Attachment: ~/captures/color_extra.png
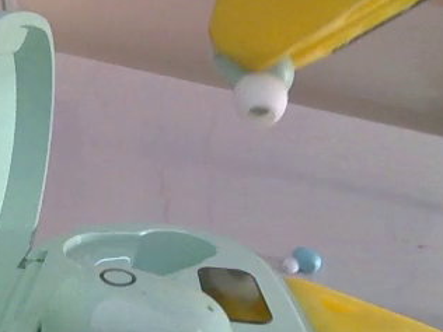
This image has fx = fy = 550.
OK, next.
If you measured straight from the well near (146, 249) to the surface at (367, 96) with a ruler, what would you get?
Estimated: 63.3 cm.
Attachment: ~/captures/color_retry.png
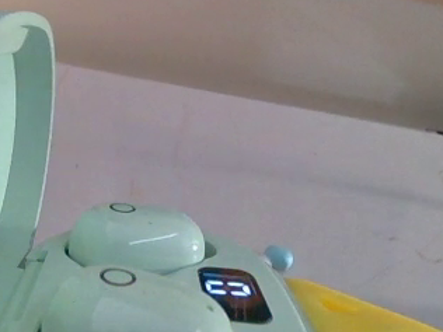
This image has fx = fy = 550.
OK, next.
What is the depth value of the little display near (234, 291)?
Estimated at 7.9 cm.
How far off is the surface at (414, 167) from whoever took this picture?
Close to 55.0 cm.
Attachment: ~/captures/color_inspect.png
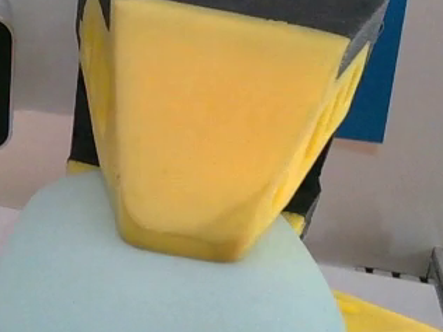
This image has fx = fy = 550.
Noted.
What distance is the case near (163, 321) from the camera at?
6.0 cm or so.
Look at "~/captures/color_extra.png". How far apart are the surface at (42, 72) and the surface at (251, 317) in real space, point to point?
I'd say 4.7 cm.
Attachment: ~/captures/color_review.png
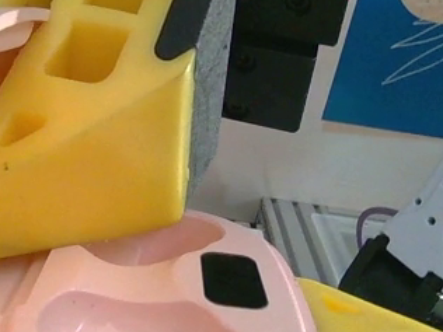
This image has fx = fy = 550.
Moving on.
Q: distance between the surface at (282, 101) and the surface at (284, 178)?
Just about 62.6 cm.
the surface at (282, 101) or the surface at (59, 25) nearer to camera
Should be the surface at (59, 25).
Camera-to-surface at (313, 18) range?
Close to 12.6 cm.
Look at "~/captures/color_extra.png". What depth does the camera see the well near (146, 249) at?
Approximately 9.2 cm.
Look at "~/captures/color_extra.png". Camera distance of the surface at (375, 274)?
I'd estimate 43.6 cm.
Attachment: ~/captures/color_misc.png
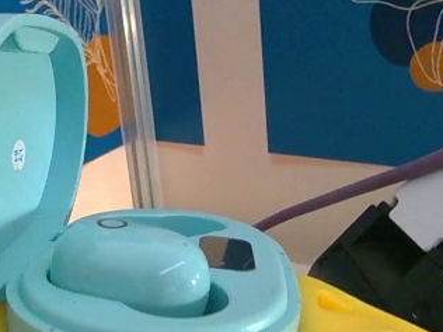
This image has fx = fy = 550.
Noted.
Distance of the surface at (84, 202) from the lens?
Approximately 86.6 cm.
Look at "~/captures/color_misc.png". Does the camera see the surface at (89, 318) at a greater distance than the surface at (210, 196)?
no
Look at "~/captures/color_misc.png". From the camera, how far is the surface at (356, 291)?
Approximately 24.6 cm.
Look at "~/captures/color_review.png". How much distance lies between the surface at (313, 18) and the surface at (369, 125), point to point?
I'd say 62.9 cm.
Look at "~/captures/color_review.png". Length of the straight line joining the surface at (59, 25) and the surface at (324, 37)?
Around 7.1 cm.
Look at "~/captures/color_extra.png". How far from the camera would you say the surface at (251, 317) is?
Around 7.3 cm.
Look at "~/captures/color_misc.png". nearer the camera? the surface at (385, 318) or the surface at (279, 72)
The surface at (385, 318) sits closer.
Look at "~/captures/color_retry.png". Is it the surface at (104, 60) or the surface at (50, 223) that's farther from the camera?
The farther one is the surface at (104, 60).
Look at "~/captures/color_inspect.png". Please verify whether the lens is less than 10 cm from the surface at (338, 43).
yes
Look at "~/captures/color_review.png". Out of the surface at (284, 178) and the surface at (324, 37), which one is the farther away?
The surface at (284, 178) is the more distant one.
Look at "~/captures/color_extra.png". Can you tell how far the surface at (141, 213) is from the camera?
I'd say 46.6 cm.
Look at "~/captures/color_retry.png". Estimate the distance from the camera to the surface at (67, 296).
Around 6.1 cm.
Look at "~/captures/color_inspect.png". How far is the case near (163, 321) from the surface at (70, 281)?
My estimate is 1.2 cm.
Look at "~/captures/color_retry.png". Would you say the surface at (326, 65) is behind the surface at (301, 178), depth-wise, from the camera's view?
yes
